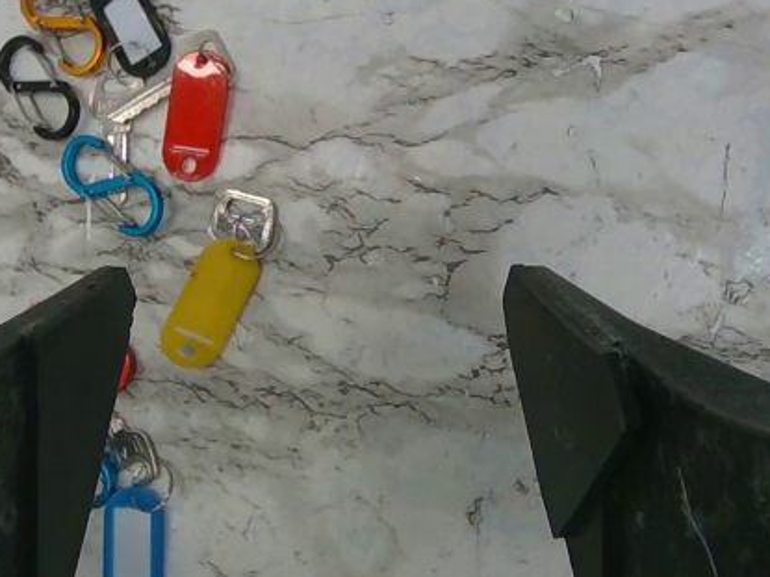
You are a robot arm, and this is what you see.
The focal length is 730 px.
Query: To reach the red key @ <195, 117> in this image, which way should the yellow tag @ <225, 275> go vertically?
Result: up
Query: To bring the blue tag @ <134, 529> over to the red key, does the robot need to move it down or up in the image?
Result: up
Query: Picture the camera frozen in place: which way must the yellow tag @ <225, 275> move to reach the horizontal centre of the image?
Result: right
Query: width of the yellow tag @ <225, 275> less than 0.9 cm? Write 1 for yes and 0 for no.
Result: 0
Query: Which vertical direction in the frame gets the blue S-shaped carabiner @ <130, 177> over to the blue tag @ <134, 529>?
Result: down
